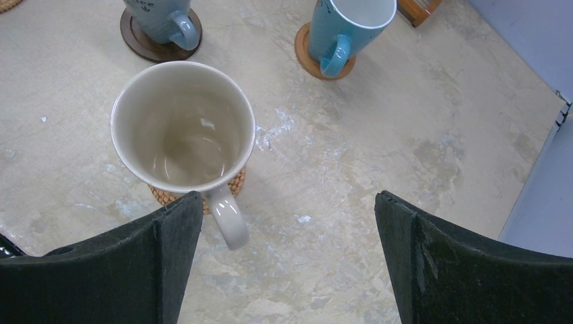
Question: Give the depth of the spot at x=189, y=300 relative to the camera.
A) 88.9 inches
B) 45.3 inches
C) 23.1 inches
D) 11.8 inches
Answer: D)

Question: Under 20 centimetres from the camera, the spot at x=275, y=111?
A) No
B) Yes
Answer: A)

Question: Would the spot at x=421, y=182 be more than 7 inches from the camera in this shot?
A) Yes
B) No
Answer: A)

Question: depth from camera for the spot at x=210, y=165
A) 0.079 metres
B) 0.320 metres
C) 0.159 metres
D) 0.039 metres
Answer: B)

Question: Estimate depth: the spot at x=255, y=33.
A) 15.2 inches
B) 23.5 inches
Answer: A)

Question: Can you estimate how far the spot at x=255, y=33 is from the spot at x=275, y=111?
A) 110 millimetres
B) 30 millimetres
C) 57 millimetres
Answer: A)

